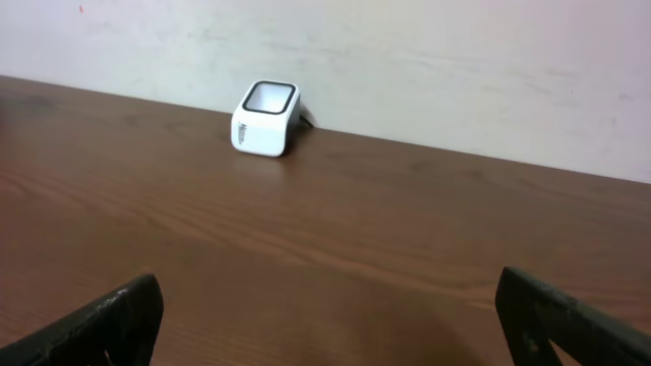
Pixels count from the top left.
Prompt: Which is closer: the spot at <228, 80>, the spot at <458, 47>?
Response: spot at <458, 47>

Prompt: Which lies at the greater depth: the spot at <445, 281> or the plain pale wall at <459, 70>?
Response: plain pale wall at <459, 70>

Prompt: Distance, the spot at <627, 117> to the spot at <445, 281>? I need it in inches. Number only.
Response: 16.6

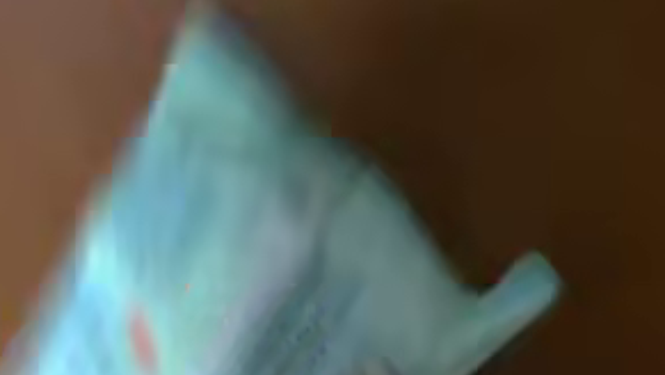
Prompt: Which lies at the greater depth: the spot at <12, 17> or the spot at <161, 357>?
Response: spot at <12, 17>

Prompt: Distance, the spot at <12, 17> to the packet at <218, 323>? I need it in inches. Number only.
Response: 3.1

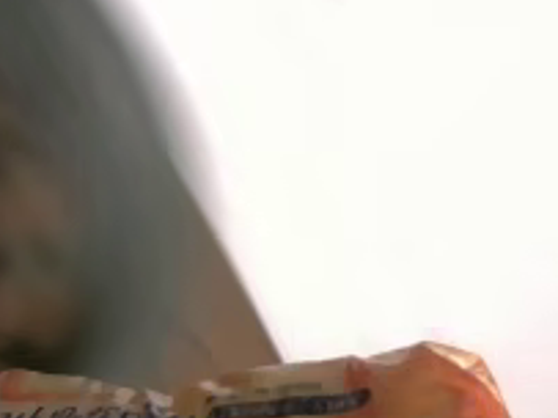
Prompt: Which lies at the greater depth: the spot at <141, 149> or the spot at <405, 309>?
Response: spot at <405, 309>

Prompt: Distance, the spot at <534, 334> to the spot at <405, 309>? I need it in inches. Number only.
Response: 3.6

